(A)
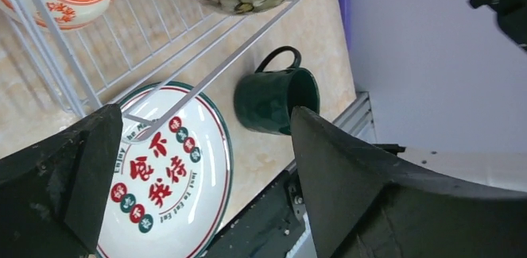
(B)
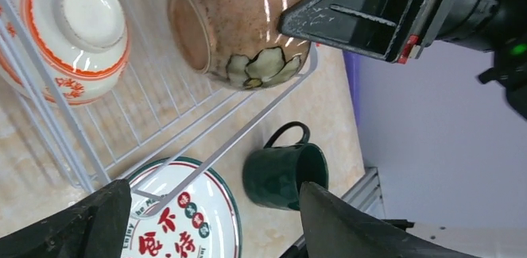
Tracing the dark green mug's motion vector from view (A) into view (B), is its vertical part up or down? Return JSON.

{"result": "down"}

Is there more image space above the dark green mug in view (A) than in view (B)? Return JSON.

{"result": "no"}

